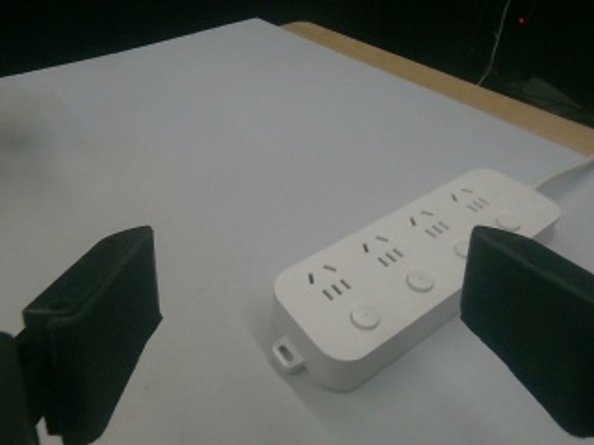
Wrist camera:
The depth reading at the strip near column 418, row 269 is 0.238 metres.
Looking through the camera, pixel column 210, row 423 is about 0.199 metres away.
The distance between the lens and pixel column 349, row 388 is 0.213 metres.
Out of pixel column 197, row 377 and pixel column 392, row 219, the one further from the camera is pixel column 392, row 219.
